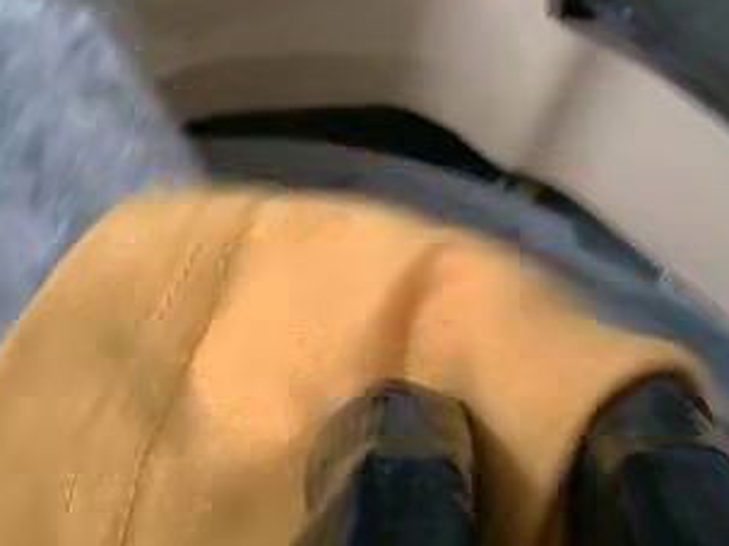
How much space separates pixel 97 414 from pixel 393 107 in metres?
0.341

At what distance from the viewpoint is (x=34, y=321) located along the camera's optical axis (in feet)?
0.366

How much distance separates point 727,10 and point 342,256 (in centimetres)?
30.4

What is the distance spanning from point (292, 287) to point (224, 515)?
0.085ft

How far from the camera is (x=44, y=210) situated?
0.472 ft

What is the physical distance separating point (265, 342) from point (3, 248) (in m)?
0.047

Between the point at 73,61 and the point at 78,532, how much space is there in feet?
0.304

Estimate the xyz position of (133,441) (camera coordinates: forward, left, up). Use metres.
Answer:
(0.107, 0.025, -0.018)

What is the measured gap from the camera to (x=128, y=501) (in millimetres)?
105

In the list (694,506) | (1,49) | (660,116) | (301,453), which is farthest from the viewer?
(660,116)

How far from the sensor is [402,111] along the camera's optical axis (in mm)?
439

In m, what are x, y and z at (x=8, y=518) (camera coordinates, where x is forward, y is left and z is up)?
(0.105, 0.038, -0.026)

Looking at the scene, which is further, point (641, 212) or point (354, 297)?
point (641, 212)

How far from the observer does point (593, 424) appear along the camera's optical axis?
0.083 meters

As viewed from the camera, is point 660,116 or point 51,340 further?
point 660,116

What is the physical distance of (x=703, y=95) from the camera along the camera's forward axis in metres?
0.369

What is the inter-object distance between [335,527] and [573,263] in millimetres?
340

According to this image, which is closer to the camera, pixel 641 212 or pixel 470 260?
pixel 470 260

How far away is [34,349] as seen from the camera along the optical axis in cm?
11.1

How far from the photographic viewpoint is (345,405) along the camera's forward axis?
0.100 meters

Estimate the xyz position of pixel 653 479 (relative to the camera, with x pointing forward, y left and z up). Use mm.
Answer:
(68, -21, -15)

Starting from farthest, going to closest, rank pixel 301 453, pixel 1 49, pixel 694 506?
1. pixel 1 49
2. pixel 301 453
3. pixel 694 506

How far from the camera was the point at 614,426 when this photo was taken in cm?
8.0
